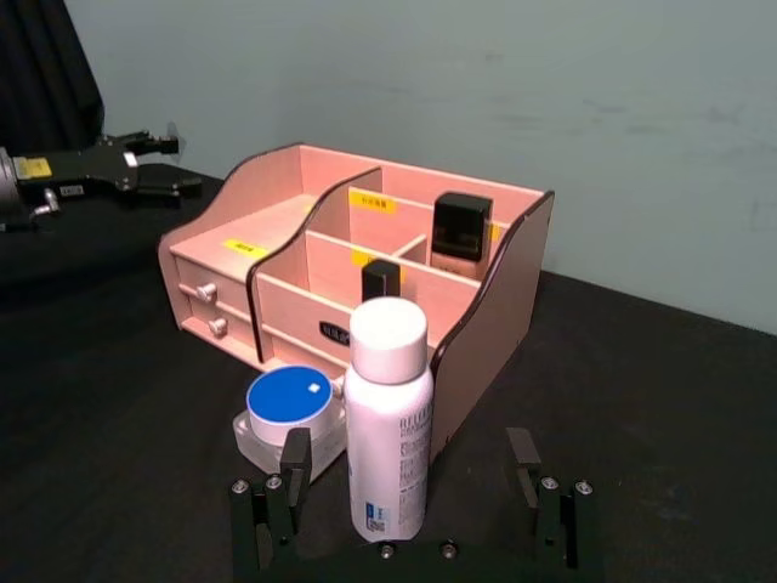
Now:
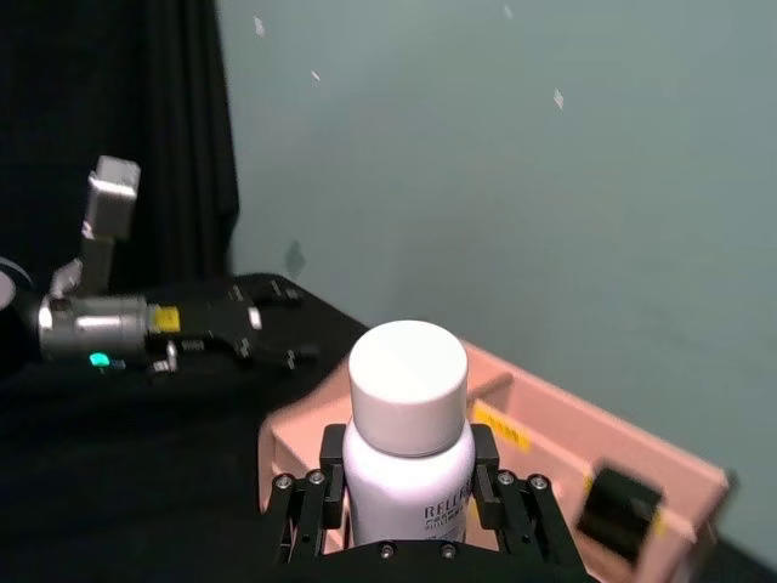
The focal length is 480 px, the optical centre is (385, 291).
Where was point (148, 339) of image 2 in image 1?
[19, 185]
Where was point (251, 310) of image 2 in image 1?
[126, 153]
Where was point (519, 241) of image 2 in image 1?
[377, 62]
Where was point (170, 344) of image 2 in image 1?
[47, 190]
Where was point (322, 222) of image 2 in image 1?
[192, 94]
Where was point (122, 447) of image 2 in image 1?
[29, 312]
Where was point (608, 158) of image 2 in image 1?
out of view
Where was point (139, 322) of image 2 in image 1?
[5, 170]
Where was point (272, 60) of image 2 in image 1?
out of view
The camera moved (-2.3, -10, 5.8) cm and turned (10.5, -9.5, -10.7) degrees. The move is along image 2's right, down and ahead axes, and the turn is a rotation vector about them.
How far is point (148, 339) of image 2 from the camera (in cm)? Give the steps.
Match in image 1: (19, 185)
Lens distortion: small
With the camera's turn undone = (19, 185) rotated by (-10.5, 9.5, 10.7) degrees = (155, 230)
Parallax in y = 230 − 339 = -109 px
Pixels from centre = 230 − 291 = -61 px
Depth = (focal length × move down − pixels from centre × move ahead) / parallax = (480 × (-10) − (-61) × 5.8) / (-109) = (-4800 − (-353.8)) / (-109) = -4446.2 / (-109) = 40.8 cm
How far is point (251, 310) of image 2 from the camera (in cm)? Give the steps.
Match in image 1: (126, 153)
Lens distortion: small
With the camera's turn undone = (126, 153) rotated by (-10.5, 9.5, 10.7) degrees = (247, 216)
Parallax in y = 216 − 310 = -94 px
Pixels from centre = 216 − 291 = -75 px
Depth = (focal length × move down − pixels from centre × move ahead) / parallax = (480 × (-10) − (-75) × 5.8) / (-94) = (-4800 − (-435)) / (-94) = -4365 / (-94) = 46.4 cm
